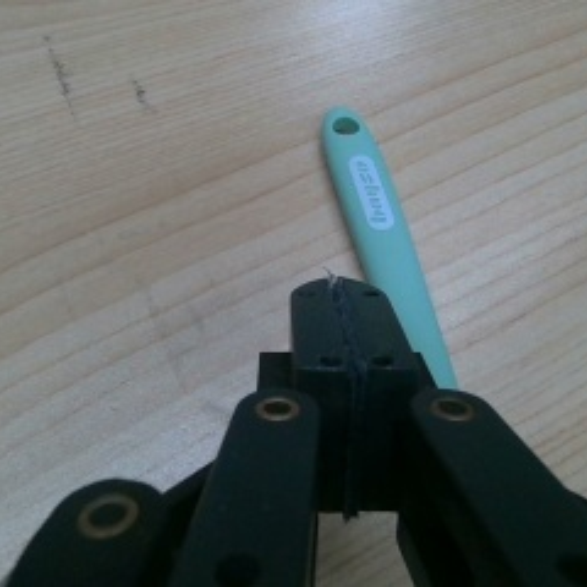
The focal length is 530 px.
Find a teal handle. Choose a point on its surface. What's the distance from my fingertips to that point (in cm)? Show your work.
Where the fingertips would meet: pixel (327, 324), depth ≈ 11.2 cm
Teal handle: pixel (375, 216), depth ≈ 13.7 cm
Ahead = object depth − fingertip depth = 13.7 − 11.2 = 2.5 cm
Right of the fingertips ≈ 1.5 cm
Down from the fingertips ≈ -2.6 cm
Total distance = √(ahead² + right² + down²) = √(2.5² + 1.5² + (-2.6)²) = 3.9 cm
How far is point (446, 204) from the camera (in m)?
0.147
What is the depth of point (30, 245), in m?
0.139
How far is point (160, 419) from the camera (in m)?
0.119
